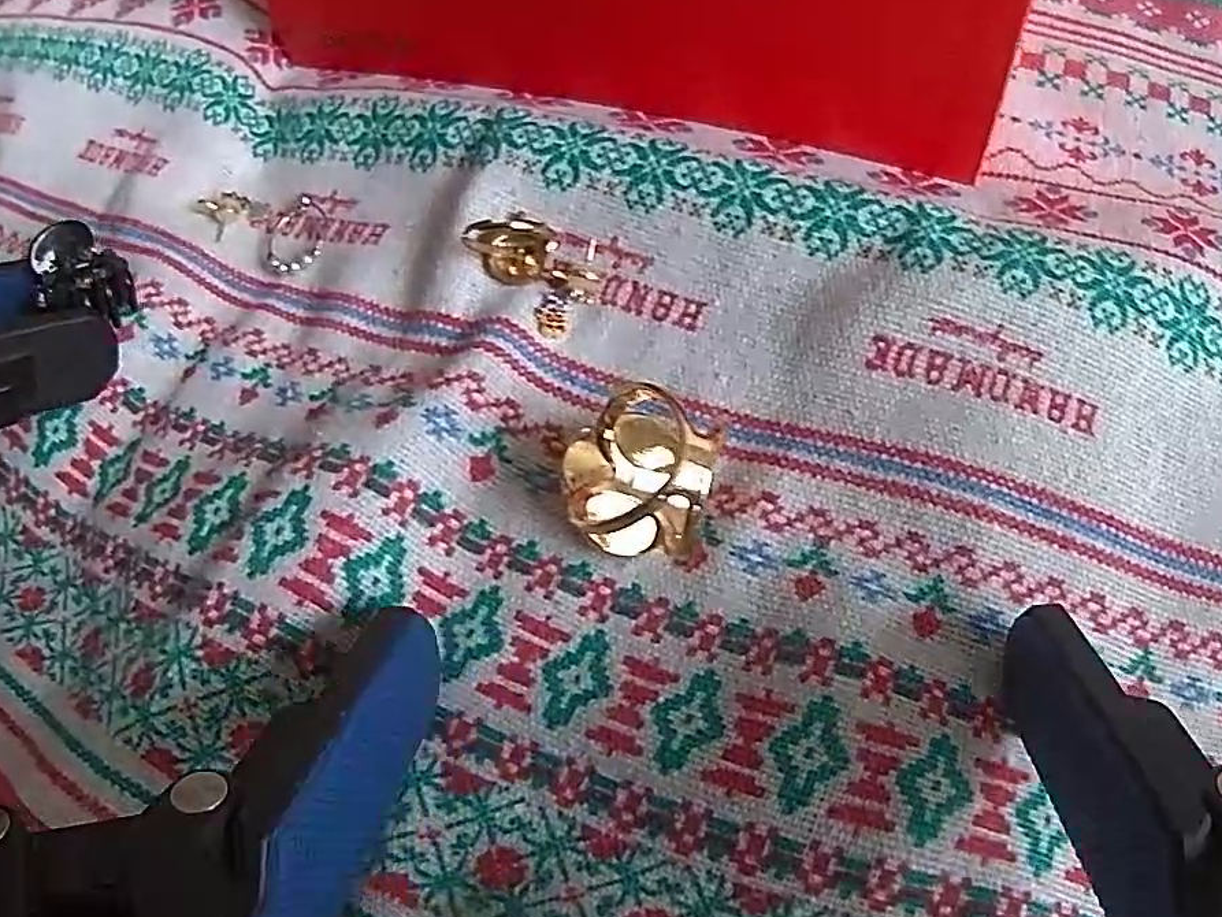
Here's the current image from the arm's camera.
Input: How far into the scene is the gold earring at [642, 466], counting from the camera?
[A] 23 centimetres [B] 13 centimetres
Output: B
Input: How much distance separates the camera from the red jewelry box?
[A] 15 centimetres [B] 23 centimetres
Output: A
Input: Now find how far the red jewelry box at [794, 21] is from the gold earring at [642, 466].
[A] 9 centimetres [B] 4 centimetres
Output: A
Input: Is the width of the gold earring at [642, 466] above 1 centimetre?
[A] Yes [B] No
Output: A
